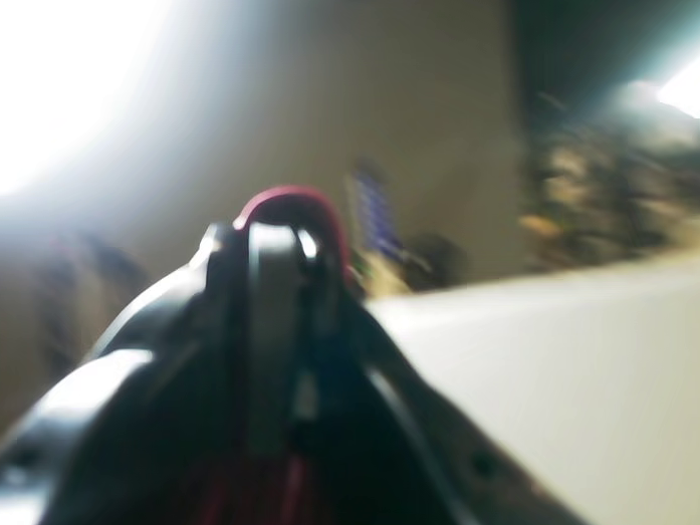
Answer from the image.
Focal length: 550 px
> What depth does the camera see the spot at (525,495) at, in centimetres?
Roughly 6.4 centimetres.
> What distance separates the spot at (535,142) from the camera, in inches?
I'd estimate 97.9 inches.
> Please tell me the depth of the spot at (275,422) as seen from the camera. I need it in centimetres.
It's about 10.0 centimetres away.
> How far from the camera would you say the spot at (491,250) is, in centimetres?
252.2 centimetres from the camera.
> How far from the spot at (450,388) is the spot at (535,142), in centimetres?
Approximately 210.7 centimetres.
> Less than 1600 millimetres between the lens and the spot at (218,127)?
nope
